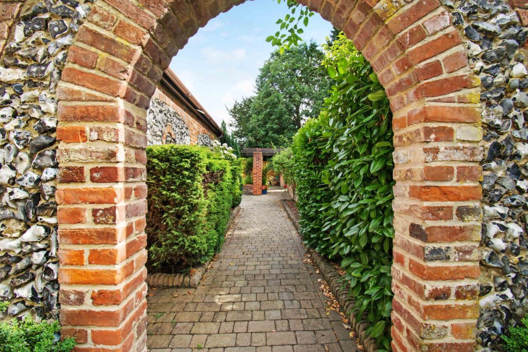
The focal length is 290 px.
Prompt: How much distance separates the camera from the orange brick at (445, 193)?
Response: 87.4 centimetres.

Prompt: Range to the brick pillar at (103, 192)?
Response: 88.6 centimetres.

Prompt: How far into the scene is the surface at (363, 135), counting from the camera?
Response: 126.3 centimetres.

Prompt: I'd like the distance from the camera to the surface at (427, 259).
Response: 87.4 centimetres.

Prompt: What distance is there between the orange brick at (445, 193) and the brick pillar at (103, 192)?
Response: 105.5 centimetres.

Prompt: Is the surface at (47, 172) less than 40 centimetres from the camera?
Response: No.

